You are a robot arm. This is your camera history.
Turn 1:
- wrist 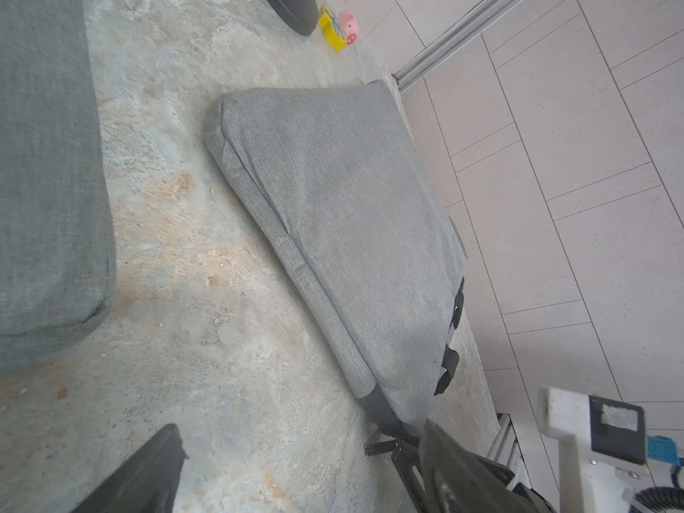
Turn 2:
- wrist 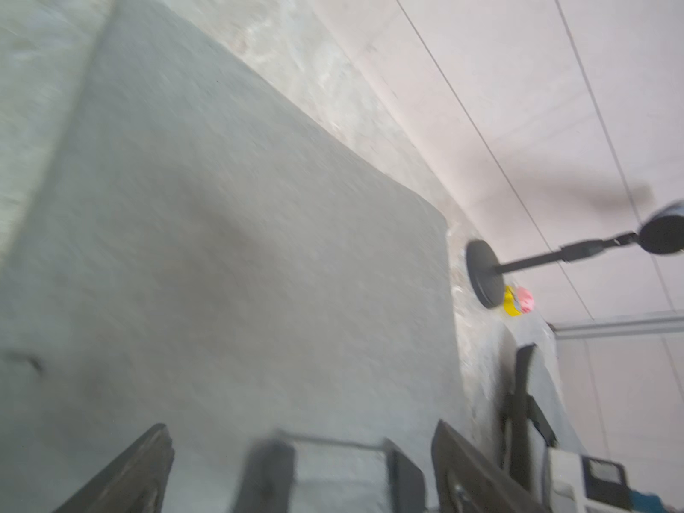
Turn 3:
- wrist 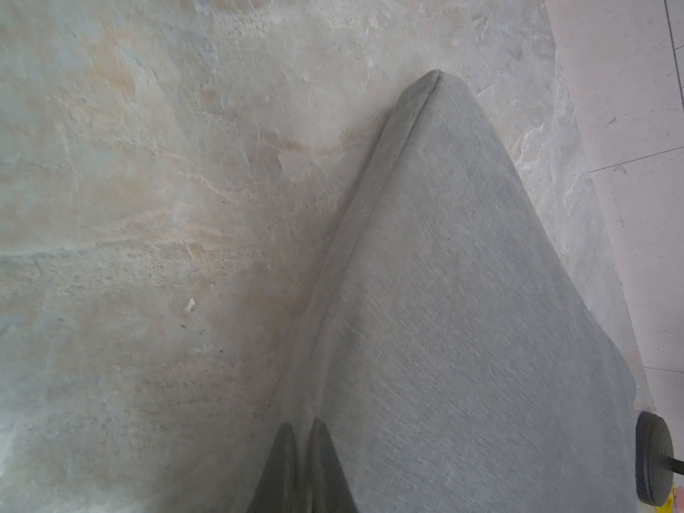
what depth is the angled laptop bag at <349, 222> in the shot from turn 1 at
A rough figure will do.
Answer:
Around 26 centimeters.
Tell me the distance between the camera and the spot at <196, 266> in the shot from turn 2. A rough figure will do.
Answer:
Looks like 17 centimeters.
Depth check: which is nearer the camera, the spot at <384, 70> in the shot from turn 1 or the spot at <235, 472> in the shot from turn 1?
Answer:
Should be the spot at <235, 472> in the shot from turn 1.
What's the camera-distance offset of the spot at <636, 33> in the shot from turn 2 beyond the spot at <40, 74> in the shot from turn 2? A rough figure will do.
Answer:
23 centimeters, approximately.
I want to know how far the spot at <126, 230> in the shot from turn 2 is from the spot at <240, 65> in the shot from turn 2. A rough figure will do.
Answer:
18 centimeters
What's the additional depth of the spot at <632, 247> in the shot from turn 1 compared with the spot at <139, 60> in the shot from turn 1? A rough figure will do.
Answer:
My estimate is 35 centimeters.
